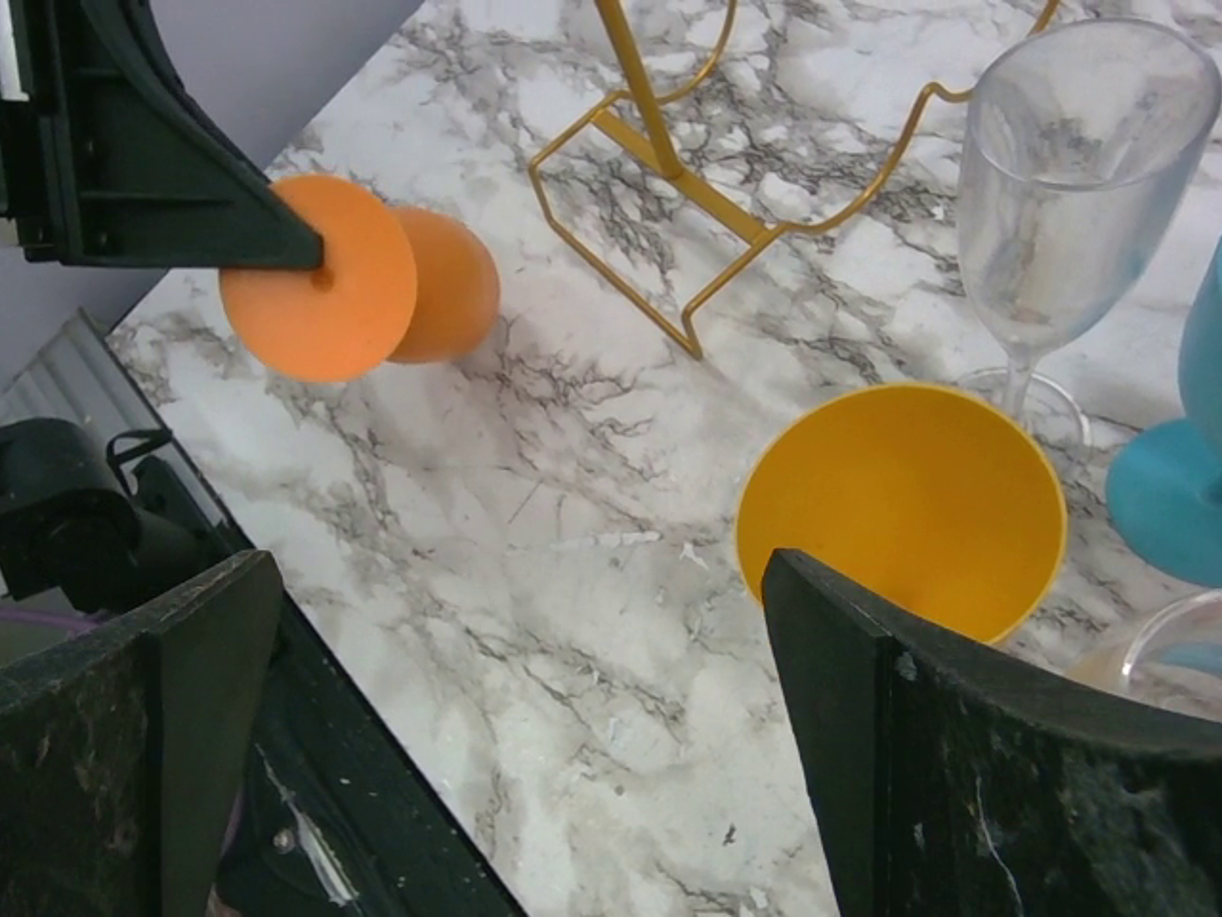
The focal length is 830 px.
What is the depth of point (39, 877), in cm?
7.9
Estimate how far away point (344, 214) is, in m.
0.297
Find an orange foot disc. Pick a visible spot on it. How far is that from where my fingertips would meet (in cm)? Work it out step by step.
Where the fingertips would meet: pixel (523, 569), depth ≈ 14.9 cm
Orange foot disc: pixel (319, 323), depth ≈ 30.4 cm
Forward = object depth - fingertip depth = 30.4 - 14.9 = 15.5 cm
Right of the fingertips ≈ -8.0 cm
Down from the fingertips ≈ -7.0 cm
Distance = √(forward² + right² + down²) = √(15.5² + (-8.0)² + (-7.0)²) = 18.8 cm
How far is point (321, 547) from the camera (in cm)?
50.4
